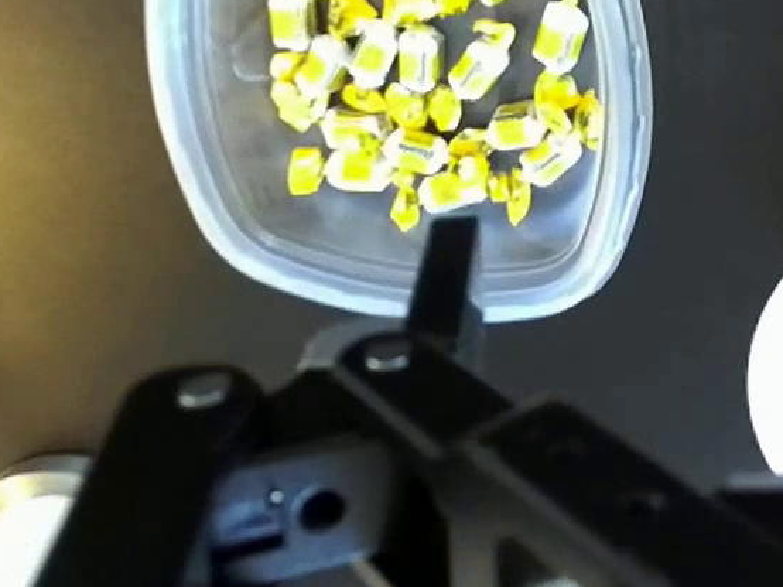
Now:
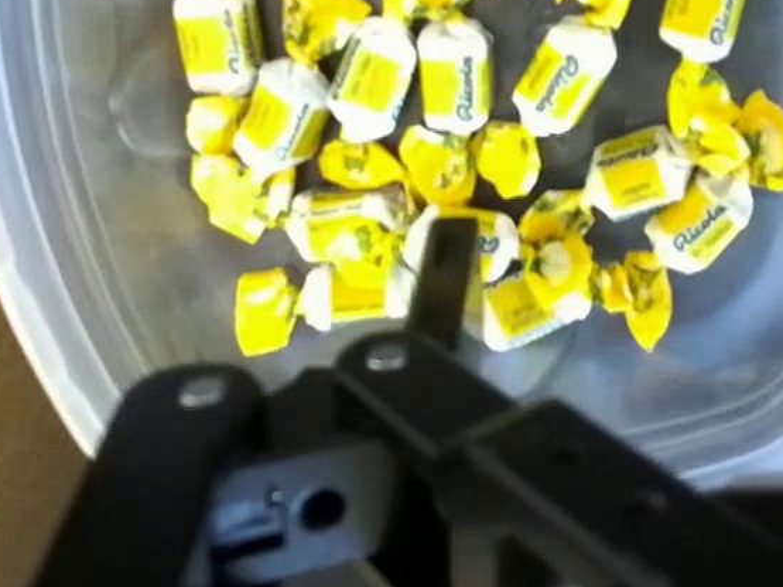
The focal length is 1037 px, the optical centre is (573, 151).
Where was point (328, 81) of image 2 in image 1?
[349, 51]
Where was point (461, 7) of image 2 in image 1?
[425, 22]
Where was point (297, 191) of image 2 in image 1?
[329, 107]
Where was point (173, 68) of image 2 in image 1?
[266, 33]
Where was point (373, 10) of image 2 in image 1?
[378, 14]
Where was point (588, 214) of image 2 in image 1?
[488, 145]
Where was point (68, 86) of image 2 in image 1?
[210, 46]
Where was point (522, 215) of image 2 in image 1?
[450, 140]
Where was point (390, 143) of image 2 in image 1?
[381, 90]
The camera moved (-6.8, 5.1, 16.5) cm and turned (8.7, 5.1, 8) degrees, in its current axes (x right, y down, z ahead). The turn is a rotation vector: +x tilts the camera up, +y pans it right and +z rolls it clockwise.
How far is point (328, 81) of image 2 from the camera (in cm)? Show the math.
Match in image 1: (349, 51)
Lens distortion: small
Corrected for the turn = (349, 51) rotated by (-8.7, -5.1, -8) degrees = (250, 247)
Disparity in y = 247 − 81 = 166 px
Pixels from centre = 247 − 151 = 96 px
Depth = (focal length × move down − pixels from centre × move ahead) ÷ disparity = (1037 × 5.1 − 96 × 16.5) ÷ 166 = (5288.7 − 1584) ÷ 166 = 3704.7 ÷ 166 = 22.3 cm
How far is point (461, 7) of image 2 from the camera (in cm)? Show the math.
Match in image 1: (425, 22)
Lens distortion: small
Corrected for the turn = (425, 22) rotated by (-8.7, -5.1, -8) degrees = (325, 207)
Disparity in y = 207 − 7 = 200 px
Pixels from centre = 207 − 151 = 56 px
Depth = (focal length × move down − pixels from centre × move ahead) ÷ disparity = (1037 × 5.1 − 56 × 16.5) ÷ 200 = (5288.7 − 924) ÷ 200 = 4364.7 ÷ 200 = 21.8 cm
